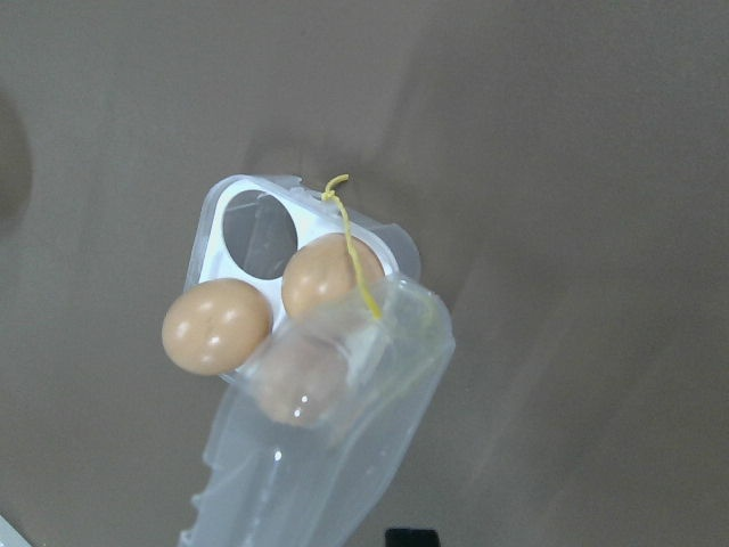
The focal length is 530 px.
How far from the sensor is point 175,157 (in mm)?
293

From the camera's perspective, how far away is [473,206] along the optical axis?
0.754ft

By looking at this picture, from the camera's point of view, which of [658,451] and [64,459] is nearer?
[658,451]

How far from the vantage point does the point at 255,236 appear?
28.0 cm

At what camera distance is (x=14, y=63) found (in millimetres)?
332

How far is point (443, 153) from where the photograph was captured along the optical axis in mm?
230

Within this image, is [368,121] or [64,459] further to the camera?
[64,459]

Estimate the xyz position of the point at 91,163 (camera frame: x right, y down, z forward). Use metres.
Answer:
(-0.168, -0.066, 0.322)

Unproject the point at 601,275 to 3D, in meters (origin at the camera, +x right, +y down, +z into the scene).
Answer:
(0.096, 0.001, 0.214)

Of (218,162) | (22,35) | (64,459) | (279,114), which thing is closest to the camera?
(279,114)

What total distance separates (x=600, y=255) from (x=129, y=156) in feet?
0.850

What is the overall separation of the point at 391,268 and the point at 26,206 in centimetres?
28.3

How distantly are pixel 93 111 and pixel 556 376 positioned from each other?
294 mm

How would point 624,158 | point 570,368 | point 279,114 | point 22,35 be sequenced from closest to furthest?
1. point 624,158
2. point 570,368
3. point 279,114
4. point 22,35

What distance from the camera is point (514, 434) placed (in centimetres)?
24.5

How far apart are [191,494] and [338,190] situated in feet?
0.775

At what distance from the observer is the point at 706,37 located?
18.2cm

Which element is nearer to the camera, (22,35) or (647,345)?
(647,345)

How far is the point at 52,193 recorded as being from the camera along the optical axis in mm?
344

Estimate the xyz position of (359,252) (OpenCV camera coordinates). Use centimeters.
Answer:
(-0.3, -0.8, 21.4)

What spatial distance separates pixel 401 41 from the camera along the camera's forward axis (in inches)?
8.92

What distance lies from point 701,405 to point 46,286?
1.295 feet

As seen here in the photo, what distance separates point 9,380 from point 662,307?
0.458 m
